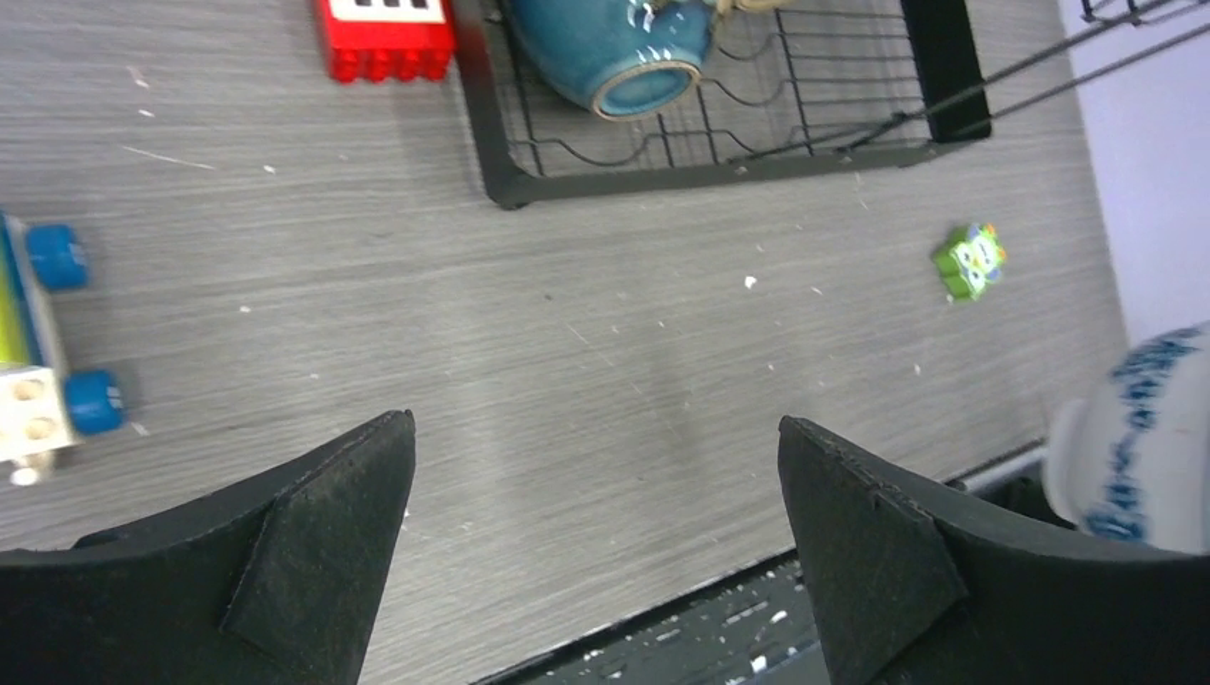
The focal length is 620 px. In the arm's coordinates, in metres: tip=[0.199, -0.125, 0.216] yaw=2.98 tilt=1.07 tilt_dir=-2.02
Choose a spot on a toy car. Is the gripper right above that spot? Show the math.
Toy car: pixel (60, 406)
Where the gripper would land: (424, 425)
Gap right in the image ≈ -0.149 m
Gap up in the image ≈ 0.007 m
Image right, in the arm's axes = (cos(yaw), sin(yaw)) = (cos(2.98), sin(2.98)) = (-0.987, 0.161)
Image up, in the arm's axes = (-sin(yaw), cos(yaw)) = (-0.161, -0.987)
Move = gap right · image right + gap up · image up = -0.149 · (-0.987, 0.161) + 0.007 · (-0.161, -0.987) = (0.146, -0.031) m
New position = tip + move = (0.199, -0.125) + (0.146, -0.031) = (0.345, -0.156) m
Distance to move = √(0.146² + (-0.031)²) = 0.149 m
Lined up (within 0.02 m)? 0.149 ≥ 0.02, so no
